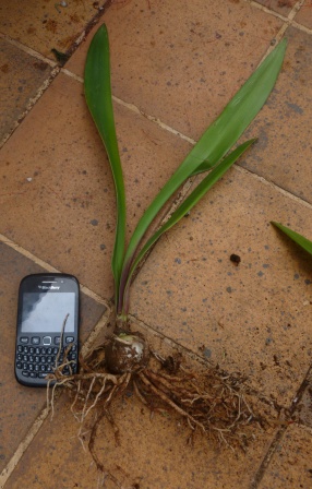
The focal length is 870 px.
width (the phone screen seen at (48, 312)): 5.1 centimeters
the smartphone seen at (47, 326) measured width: 5.8 centimeters
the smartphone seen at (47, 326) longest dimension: 10.9 centimeters
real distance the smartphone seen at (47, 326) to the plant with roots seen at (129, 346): 8.5 centimeters
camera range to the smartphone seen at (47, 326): 83.9 centimeters
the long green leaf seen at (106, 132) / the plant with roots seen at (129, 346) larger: the plant with roots
